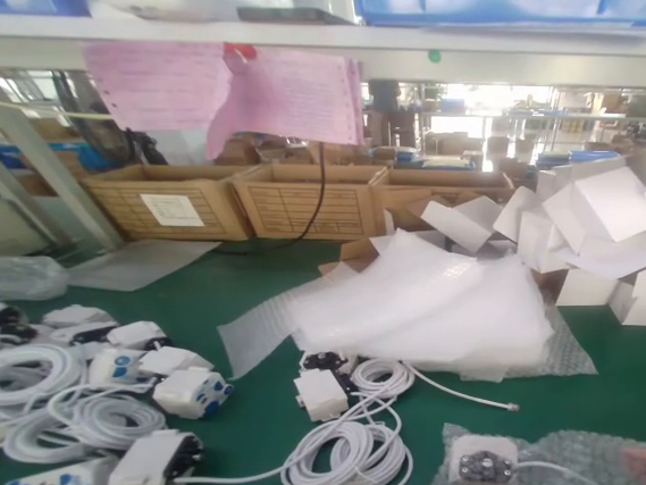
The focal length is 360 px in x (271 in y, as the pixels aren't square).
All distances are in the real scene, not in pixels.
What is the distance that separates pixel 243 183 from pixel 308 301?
0.547 meters

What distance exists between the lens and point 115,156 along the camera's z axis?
159.8 centimetres

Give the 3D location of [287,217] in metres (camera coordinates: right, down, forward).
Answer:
(-0.072, -0.073, 1.004)

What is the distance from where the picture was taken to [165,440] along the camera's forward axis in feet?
1.234

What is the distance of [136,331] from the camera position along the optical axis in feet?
1.862

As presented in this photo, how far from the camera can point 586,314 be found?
0.496 meters

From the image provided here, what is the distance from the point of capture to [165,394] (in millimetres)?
438

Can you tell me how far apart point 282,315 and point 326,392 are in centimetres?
17.4

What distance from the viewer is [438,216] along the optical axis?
0.675m

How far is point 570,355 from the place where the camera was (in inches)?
15.71

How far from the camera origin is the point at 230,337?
591 mm

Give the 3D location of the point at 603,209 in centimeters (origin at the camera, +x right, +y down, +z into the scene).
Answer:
(31.9, -6.1, 36.2)

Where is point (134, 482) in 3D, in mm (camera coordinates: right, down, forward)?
(-159, 274, 337)

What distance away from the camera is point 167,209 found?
1.019 meters
